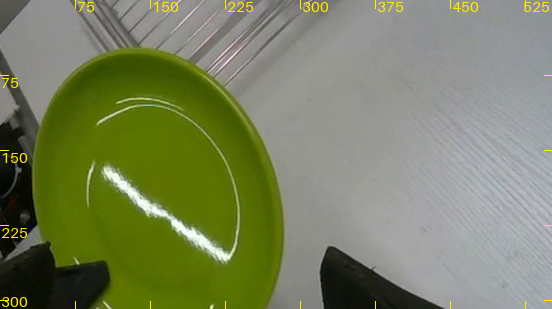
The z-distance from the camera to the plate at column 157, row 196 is 25 centimetres.
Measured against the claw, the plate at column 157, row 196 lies left.
